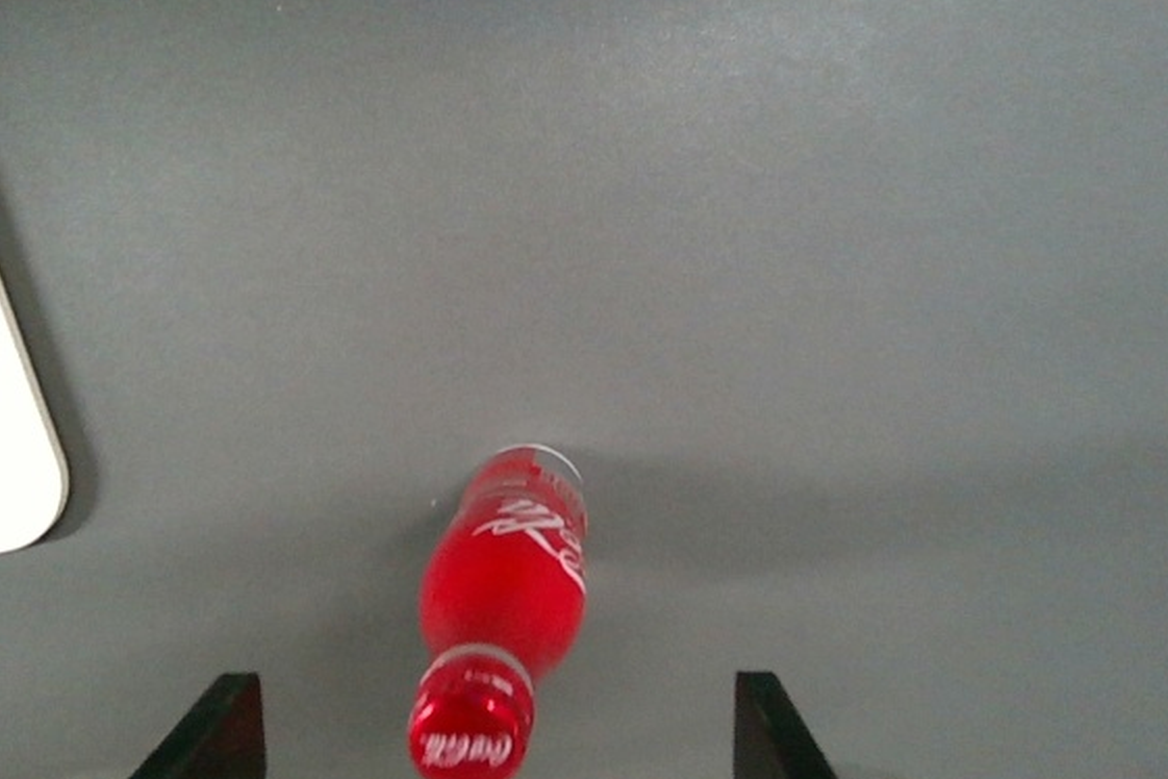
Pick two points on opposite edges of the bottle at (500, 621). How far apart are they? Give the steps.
Actual size ≈ 4.4 cm
Edges: (421, 587), (566, 649)
Apparent size = √((566 − 421)² + (649 − 587)²) = 158 px
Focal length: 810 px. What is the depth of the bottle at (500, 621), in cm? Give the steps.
Distance = focal length × actual size / apparent size = 810 × 4.4 / 158 = 22.6 cm
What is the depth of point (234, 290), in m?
0.336
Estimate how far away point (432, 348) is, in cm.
33.9
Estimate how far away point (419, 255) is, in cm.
33.2
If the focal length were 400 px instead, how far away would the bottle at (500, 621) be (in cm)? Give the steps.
Distance = focal length × actual size / apparent size = 400 × 4.4 / 158 = 11.1 cm
